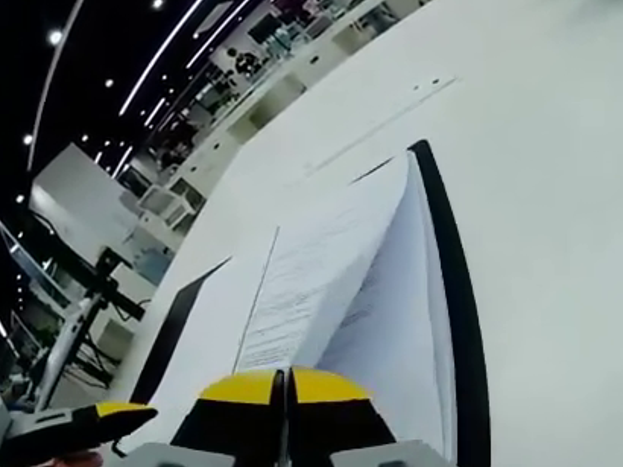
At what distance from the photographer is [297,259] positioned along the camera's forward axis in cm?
31.4

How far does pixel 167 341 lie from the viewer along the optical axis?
43.6cm

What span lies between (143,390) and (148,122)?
582.8 centimetres

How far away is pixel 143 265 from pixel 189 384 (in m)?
3.73

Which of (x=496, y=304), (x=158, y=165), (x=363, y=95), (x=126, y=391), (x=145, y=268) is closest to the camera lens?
(x=496, y=304)

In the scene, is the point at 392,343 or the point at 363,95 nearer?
the point at 392,343

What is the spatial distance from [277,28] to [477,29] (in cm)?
569.4

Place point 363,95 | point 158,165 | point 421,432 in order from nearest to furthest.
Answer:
point 421,432 → point 363,95 → point 158,165

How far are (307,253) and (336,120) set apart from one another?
0.33 metres

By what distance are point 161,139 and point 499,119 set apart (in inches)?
218.55

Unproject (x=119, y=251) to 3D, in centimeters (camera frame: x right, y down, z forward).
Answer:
(-259.0, 25.5, 379.9)

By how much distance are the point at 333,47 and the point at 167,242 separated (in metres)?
2.71

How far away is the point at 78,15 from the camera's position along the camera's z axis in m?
1.84

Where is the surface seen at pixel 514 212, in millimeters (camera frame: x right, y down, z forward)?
(130, -13, 175)

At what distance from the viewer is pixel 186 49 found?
5165 millimetres

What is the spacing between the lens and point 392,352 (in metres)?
0.17

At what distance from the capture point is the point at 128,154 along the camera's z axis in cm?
490.9

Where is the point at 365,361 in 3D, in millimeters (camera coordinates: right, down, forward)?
(33, 74, 176)

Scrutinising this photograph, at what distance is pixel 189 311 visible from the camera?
17.80 inches

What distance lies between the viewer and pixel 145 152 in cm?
485.7

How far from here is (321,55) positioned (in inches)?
79.52

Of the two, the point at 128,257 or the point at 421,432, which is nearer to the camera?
the point at 421,432

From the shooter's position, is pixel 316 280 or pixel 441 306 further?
pixel 316 280
